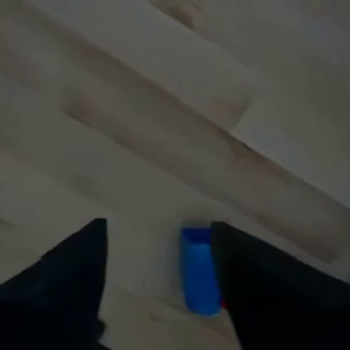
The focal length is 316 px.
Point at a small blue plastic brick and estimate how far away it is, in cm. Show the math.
Position in the image: (200, 270)
Opposite edges: (191, 227), (205, 316)
Size in the image = sqrt((205 - 191)**2 + (316 - 227)**2) = 90 px
True size ~ 6.2 cm
Distance from the camera = focal length * true size / size in the image = 316 * 6.2 / 90 = 21.8 cm
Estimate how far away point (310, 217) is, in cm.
23.6
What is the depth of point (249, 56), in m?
0.215
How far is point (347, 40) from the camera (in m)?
0.213
